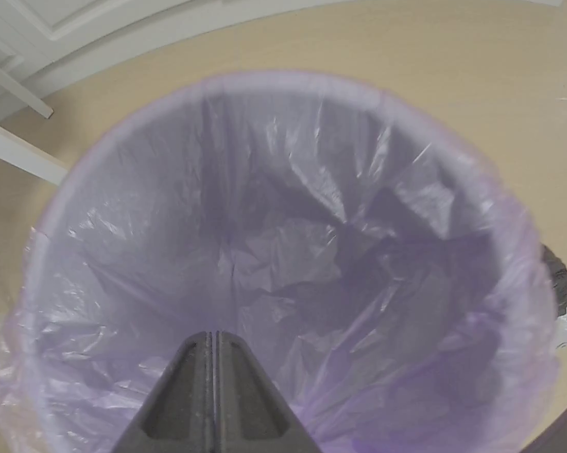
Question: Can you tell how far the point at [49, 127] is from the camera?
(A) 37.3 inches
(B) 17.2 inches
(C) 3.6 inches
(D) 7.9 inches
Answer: (B)

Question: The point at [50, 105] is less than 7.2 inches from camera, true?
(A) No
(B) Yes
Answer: (A)

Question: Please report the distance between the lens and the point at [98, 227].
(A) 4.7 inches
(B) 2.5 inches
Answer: (A)

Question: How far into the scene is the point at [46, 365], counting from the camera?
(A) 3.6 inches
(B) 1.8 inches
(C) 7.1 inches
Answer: (A)

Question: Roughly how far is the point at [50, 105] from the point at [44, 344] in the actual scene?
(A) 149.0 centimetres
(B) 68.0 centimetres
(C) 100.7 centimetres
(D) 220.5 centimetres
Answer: (B)

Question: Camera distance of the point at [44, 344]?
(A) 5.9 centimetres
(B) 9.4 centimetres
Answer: (B)

